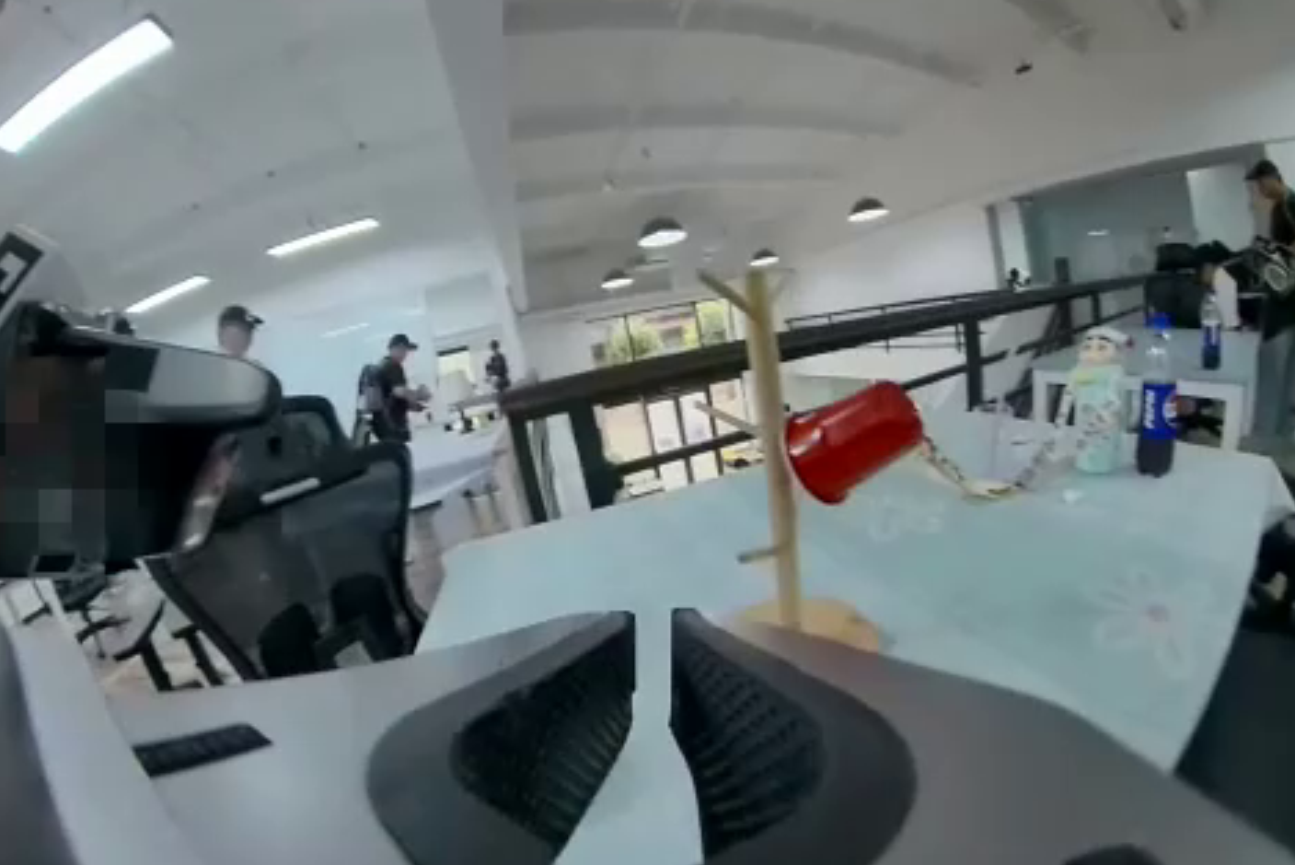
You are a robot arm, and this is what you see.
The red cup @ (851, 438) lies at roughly 25.6 centimetres from the camera.
